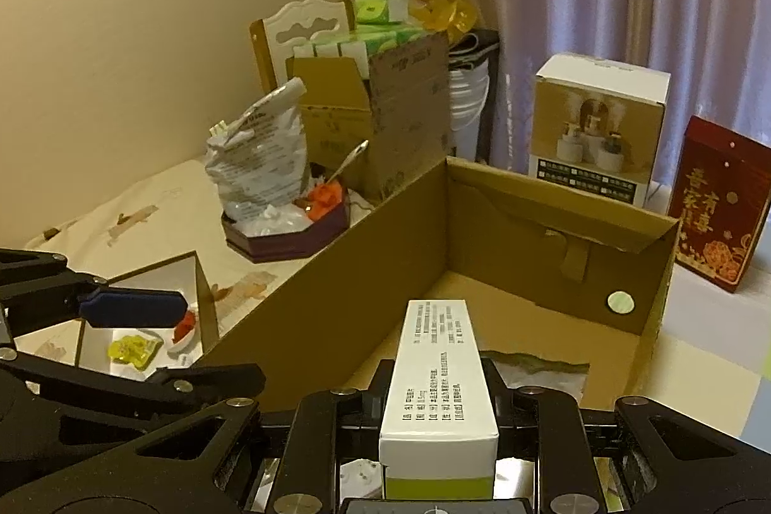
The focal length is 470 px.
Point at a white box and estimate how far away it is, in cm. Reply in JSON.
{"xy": [437, 430], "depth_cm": 8.4}
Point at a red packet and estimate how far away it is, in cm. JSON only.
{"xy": [725, 182], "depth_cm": 38.8}
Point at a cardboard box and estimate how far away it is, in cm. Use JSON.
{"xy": [599, 111], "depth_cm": 41.4}
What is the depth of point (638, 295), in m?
0.373
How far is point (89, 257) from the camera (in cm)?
101.2
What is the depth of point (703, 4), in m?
1.042
